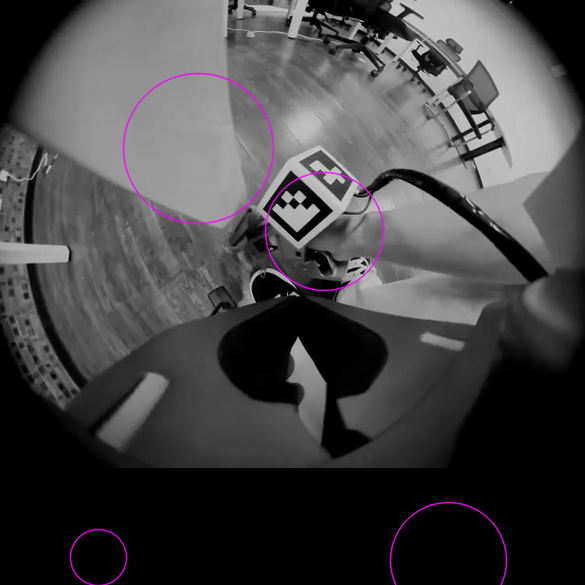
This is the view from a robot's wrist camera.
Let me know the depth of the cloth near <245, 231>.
Approximately 21.2 cm.
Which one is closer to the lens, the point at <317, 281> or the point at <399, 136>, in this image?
The point at <317, 281>.
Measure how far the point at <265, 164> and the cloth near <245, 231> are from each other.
Approximately 26.7 cm.
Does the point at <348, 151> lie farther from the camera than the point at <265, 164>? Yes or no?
Yes.
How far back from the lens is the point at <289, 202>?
Approximately 12.7 cm.
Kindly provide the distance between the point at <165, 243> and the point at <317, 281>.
Approximately 44.9 cm.
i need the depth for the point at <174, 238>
Approximately 30.6 cm.
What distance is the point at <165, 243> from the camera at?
Approximately 29.8 cm.
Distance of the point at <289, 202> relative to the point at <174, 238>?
Approximately 37.2 cm.
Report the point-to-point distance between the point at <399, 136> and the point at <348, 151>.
Approximately 49.7 cm.
